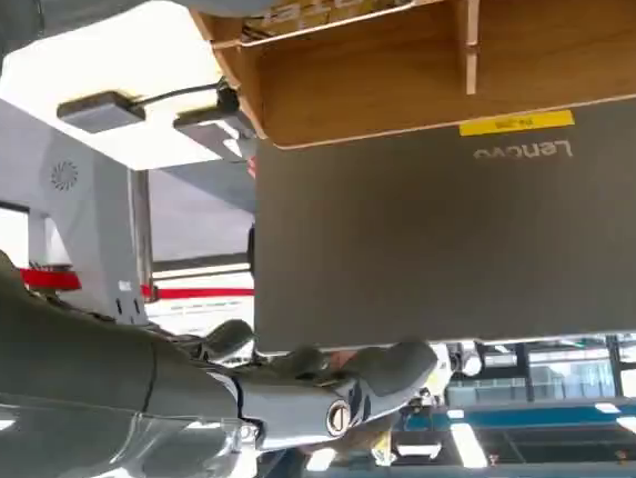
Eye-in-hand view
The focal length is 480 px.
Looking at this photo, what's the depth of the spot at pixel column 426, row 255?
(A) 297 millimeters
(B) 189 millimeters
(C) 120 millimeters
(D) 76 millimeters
(A)
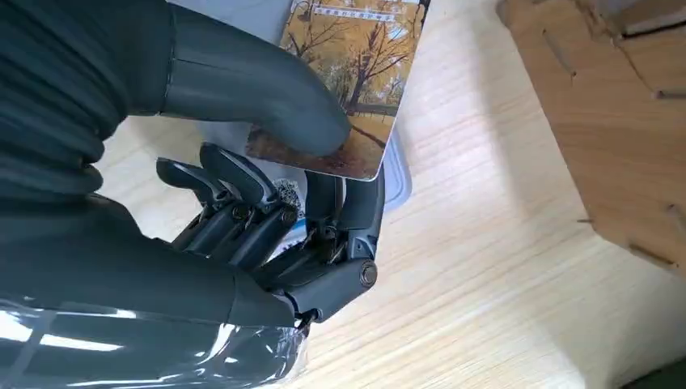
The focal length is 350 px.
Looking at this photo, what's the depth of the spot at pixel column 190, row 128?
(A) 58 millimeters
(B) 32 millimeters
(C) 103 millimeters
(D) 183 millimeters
(D)
